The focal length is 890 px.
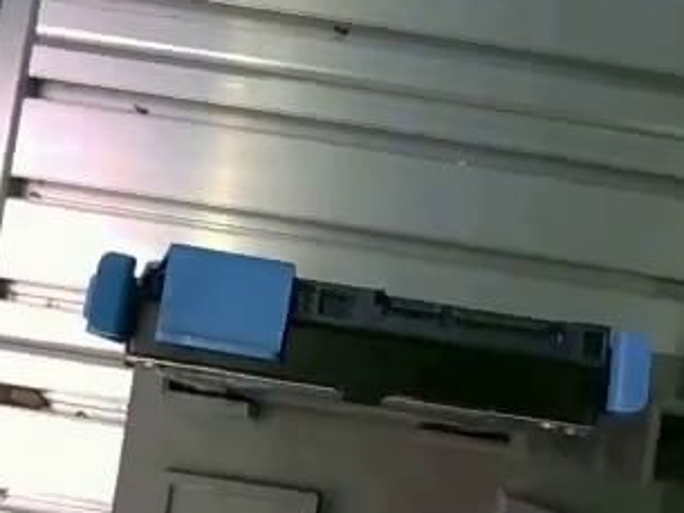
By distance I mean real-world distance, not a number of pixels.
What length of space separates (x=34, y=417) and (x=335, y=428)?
0.115m

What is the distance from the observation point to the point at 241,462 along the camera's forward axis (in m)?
0.320

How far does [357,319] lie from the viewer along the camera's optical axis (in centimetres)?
18.6

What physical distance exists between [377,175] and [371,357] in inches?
6.86

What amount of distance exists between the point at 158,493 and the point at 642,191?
0.217 meters

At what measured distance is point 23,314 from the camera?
33.7 cm

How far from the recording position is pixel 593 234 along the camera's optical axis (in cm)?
35.0

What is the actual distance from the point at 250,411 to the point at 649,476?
13.8 cm

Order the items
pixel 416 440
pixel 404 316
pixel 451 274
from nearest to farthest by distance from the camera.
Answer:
1. pixel 404 316
2. pixel 416 440
3. pixel 451 274

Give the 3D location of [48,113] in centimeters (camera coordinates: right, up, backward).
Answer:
(-11.4, 5.5, -35.0)

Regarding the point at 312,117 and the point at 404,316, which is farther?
the point at 312,117

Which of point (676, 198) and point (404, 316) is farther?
point (676, 198)

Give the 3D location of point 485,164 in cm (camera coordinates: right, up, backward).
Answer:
(5.5, 3.5, -35.4)

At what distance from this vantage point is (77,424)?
33.1 cm

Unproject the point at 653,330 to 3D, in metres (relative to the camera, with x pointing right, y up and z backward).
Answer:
(0.119, -0.029, -0.344)

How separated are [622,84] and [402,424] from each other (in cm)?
15.9

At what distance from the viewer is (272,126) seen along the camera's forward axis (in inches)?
13.98

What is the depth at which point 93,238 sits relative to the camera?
343 millimetres

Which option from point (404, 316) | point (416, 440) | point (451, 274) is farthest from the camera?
point (451, 274)

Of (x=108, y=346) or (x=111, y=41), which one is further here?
(x=111, y=41)

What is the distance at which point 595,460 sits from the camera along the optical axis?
1.063 feet

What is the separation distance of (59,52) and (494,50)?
0.169 meters

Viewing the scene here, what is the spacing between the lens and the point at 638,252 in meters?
0.349
